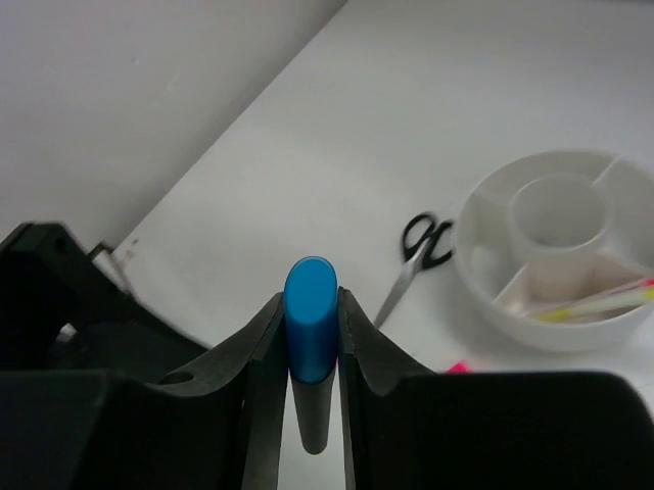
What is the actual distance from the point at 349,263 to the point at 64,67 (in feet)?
1.648

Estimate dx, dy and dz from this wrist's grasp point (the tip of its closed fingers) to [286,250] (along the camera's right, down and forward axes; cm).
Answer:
(-5.0, -1.6, 37.6)

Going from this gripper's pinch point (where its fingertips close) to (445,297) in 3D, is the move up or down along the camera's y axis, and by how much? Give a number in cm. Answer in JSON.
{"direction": "down", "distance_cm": 3.0}

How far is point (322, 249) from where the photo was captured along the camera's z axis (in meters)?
0.500

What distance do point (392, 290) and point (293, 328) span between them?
12.76 inches

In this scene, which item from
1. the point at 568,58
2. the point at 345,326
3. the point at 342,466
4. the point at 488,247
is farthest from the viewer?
the point at 568,58

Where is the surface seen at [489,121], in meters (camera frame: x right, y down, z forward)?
(0.192, -0.150, 0.477)

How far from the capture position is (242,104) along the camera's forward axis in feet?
2.499

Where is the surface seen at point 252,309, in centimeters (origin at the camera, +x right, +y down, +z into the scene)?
(-9.5, 7.7, 50.4)

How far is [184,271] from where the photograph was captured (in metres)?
0.597

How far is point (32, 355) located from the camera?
0.172 metres

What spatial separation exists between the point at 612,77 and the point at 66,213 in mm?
790

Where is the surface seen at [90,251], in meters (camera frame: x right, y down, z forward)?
(-0.431, 0.007, 0.724)

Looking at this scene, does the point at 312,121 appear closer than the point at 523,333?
No

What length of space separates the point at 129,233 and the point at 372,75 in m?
0.514

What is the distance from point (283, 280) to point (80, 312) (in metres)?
0.326

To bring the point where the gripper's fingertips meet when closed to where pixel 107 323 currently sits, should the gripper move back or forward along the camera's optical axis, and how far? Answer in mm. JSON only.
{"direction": "forward", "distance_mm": 39}

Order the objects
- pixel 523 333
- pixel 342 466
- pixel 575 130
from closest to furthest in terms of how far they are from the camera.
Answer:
1. pixel 342 466
2. pixel 523 333
3. pixel 575 130

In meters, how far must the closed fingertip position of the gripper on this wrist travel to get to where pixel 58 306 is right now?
0.124

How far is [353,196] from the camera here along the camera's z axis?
518 mm

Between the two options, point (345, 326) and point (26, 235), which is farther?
point (26, 235)

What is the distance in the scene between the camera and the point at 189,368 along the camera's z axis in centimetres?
8.0

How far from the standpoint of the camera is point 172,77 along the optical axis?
0.666 metres

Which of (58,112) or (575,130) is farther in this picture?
(58,112)

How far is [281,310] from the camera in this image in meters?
0.118

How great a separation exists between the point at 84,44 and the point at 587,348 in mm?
716

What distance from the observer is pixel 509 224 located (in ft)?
0.924
